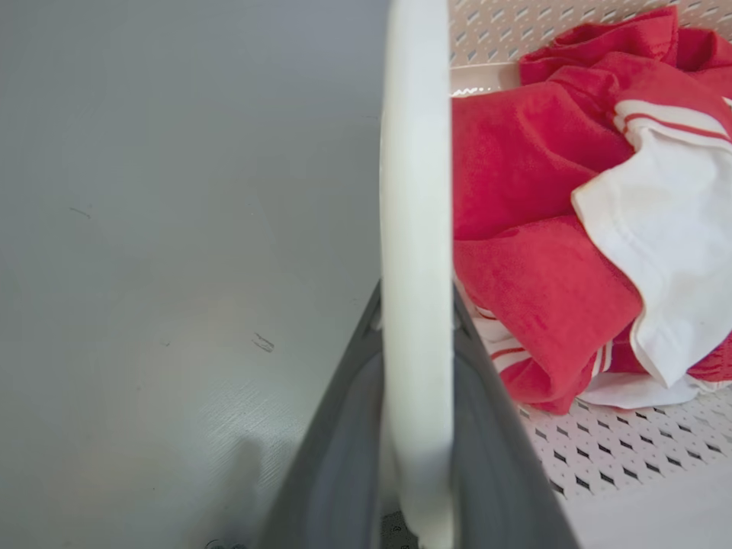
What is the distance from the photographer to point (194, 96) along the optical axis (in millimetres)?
253

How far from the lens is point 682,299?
14.2cm

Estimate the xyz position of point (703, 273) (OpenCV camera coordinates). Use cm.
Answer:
(14.1, 0.0, 14.0)

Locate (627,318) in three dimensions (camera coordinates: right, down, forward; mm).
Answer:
(105, 18, 140)

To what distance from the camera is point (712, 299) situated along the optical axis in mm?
143

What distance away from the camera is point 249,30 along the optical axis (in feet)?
0.865

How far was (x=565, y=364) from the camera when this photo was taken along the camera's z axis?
131 mm

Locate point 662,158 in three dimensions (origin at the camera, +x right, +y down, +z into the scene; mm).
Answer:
(115, -45, 131)

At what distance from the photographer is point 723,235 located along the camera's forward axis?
0.451 feet

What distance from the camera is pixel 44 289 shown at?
25.7 cm

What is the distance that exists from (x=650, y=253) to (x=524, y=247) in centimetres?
5.5

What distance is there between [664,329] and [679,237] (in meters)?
0.040

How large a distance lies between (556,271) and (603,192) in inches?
1.46

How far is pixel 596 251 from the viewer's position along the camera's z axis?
13.7 centimetres

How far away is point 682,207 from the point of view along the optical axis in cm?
13.5

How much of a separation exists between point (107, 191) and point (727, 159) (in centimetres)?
34.2

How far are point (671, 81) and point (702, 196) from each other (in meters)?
0.052

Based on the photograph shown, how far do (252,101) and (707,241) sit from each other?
0.271m
